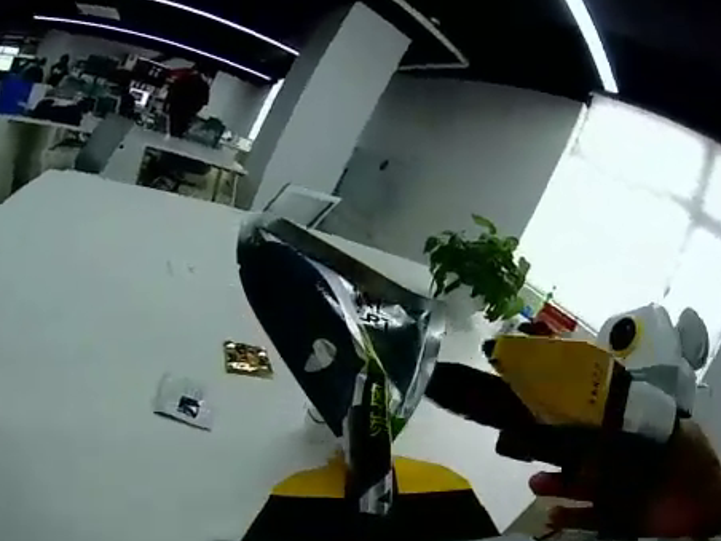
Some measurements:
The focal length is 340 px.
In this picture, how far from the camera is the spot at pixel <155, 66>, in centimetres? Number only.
352.8
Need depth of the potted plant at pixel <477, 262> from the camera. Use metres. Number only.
1.001
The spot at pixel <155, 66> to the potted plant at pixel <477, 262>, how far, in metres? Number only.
5.104
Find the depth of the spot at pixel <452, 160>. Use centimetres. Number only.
303.8
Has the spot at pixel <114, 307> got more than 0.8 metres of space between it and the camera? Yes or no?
No
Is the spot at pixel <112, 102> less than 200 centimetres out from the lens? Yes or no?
No
